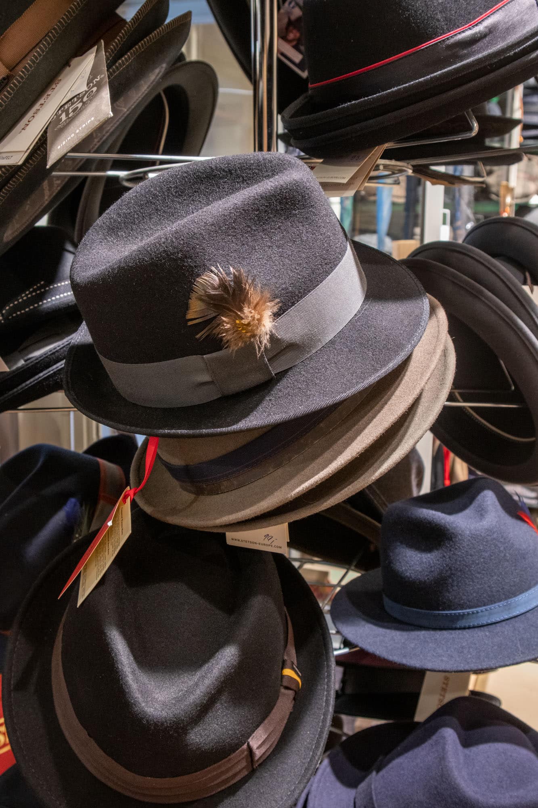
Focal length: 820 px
longest dimension the hat crown at pixel 197,240
In centimetres, please. Tell me briefly.
Answer: I make the hat crown at pixel 197,240 about 19.4 centimetres.
Tell me the distance between the camera and the hat crown at pixel 197,240. In centimetres, please. Tell me briefly.
Answer: Roughly 55.9 centimetres from the viewpoint.
Would the black felt fedora hat at pixel 252,312 make it through a 40 centimetres-wide passage?
Answer: yep
Looking at the pinched hat crown at pixel 176,666, how wide is it in centimetres? Tell me briefly.
Answer: 19.3 centimetres, roughly.
How far apart, point to point, are the beige suede hat at pixel 300,450 and the pinched hat crown at pixel 176,666 in centimetres? Tell me briefly.
Answer: The distance is about 19.6 centimetres.
